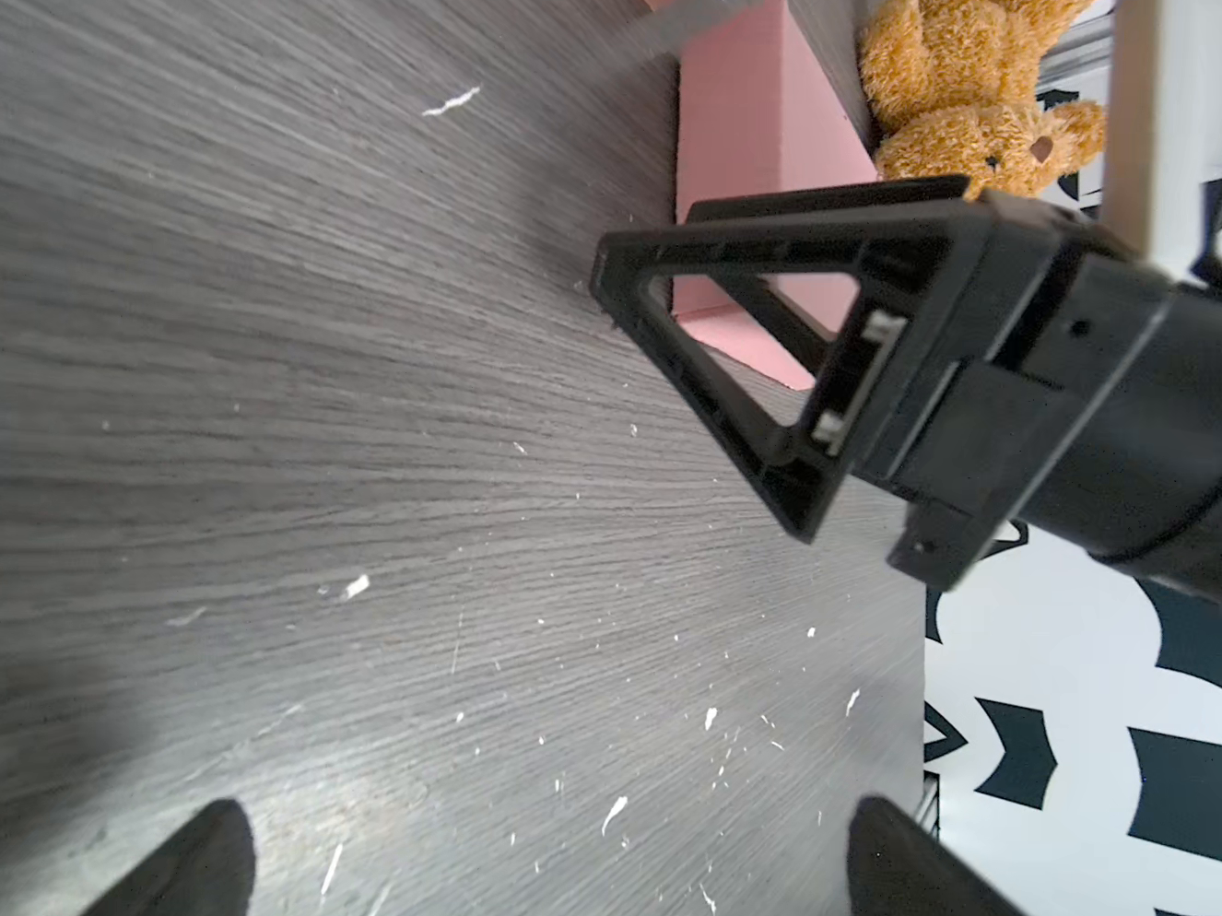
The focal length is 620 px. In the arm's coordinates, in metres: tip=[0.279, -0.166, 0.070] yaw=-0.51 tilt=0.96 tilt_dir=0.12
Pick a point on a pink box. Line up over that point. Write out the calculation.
Pink box: pixel (769, 135)
Going straight down, the gripper lands at: (323, 745)
Offset right in the image ≈ 0.146 m
Offset up in the image ≈ 0.172 m
Image right, in the arm's axes = (cos(yaw), sin(yaw)) = (cos(-0.51), sin(-0.51)) = (0.873, -0.488)
Image up, in the arm's axes = (-sin(yaw), cos(yaw)) = (0.488, 0.873)
Move = offset right × image right + offset up × image up = 0.146 × (0.873, -0.488) + 0.172 × (0.488, 0.873) = (0.211, 0.079) m
Target = tip + move = (0.279, -0.166) + (0.211, 0.079) = (0.490, -0.087) m
Distance to move = √(0.211² + 0.079²) = 0.225 m
Already lined up (within 0.02 m)? 0.225 ≥ 0.02, so no
